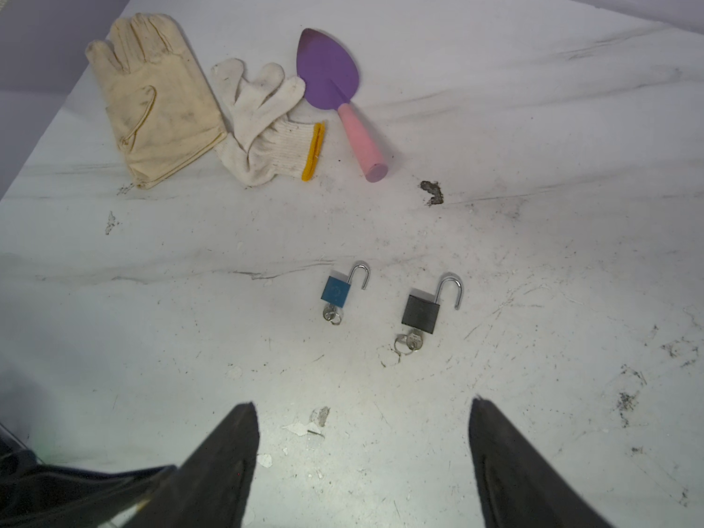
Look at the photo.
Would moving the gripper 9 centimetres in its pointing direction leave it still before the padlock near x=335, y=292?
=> yes
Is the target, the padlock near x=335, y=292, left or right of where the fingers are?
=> left
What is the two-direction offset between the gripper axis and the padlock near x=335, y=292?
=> left 2.2 centimetres, then down 10.7 centimetres
